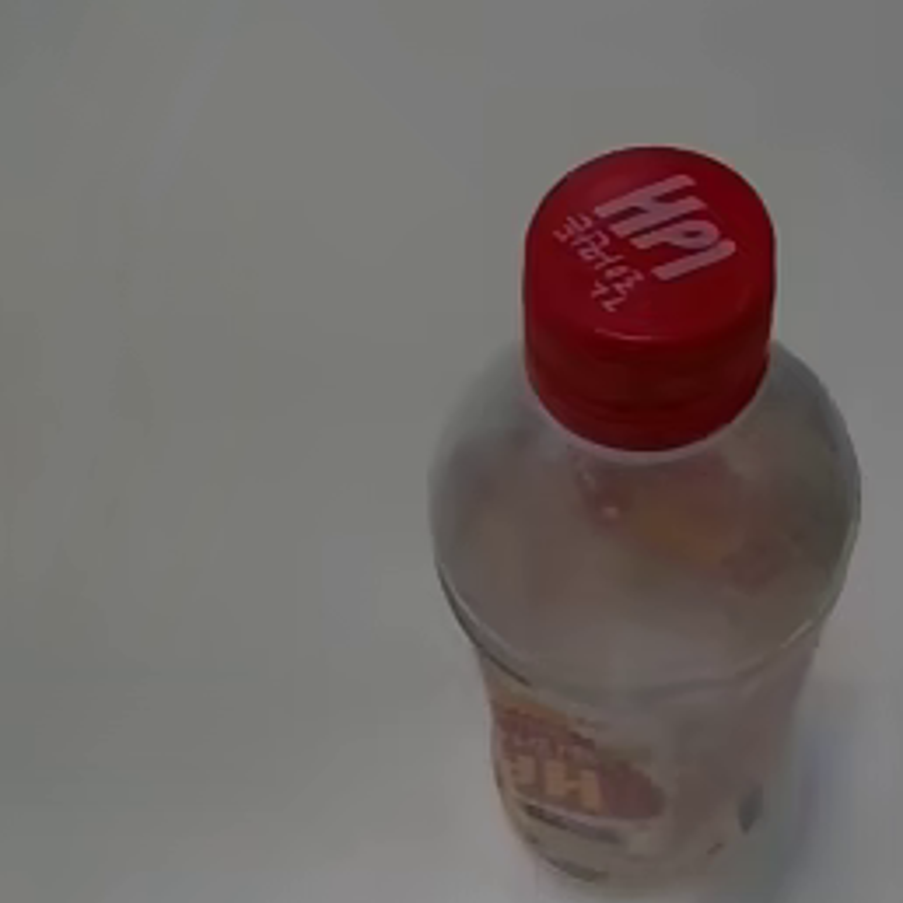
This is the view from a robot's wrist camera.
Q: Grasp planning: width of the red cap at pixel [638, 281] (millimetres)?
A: I'd estimate 29 millimetres.
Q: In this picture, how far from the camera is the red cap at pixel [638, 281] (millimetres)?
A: It's about 159 millimetres away.
